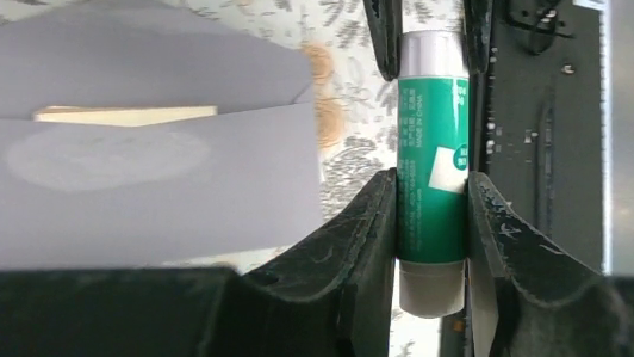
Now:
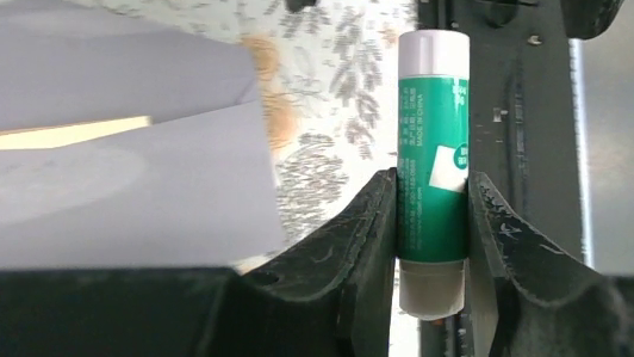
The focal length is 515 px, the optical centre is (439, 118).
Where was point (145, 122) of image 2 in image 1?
[213, 111]
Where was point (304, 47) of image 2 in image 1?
[356, 57]
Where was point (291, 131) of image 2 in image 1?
[338, 133]
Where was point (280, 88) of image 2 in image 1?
[332, 93]
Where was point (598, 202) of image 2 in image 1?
[620, 229]
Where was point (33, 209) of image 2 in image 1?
[111, 179]
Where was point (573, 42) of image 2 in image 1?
[605, 74]
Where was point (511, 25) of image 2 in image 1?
[547, 54]
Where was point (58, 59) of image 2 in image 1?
[145, 50]
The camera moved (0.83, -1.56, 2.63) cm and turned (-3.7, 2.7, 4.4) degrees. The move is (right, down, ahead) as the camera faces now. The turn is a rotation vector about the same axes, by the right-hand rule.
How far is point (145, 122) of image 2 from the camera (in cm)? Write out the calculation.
Match in image 1: (213, 111)
Lens distortion: small
With the camera's turn undone = (213, 111) rotated by (3.7, -2.7, -4.4) degrees = (182, 96)
Disparity in x = 182 - 145 = 37 px
Pixels from centre = 182 - 439 = -257 px
Depth = (focal length × move right - pixels from centre × move ahead) / disparity = (515 × 0.83 - (-257) × 2.63) / 37 = (427.45 - (-675.91)) / 37 = 1103.36 / 37 = 29.8 cm
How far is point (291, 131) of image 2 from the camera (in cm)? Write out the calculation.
Match in image 1: (338, 133)
Lens distortion: small
With the camera's turn undone = (338, 133) rotated by (3.7, -2.7, -4.4) degrees = (313, 108)
Disparity in y = 108 - 131 = -23 px
Pixels from centre = 108 - 118 = -10 px
Depth = (focal length × move down - pixels from centre × move ahead) / disparity = (515 × (-1.56) - (-10) × 2.63) / (-23) = (-803.4 - (-26.3)) / (-23) = -777.1 / (-23) = 33.8 cm
